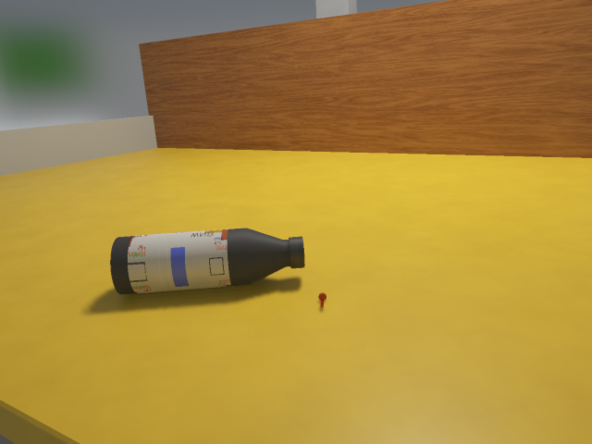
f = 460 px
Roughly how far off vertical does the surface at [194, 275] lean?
10 degrees.
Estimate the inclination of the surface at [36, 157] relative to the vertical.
0 degrees.
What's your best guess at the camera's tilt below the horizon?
16 degrees.
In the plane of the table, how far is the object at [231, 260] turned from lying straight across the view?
4 degrees.
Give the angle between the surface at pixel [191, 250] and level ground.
50 degrees.
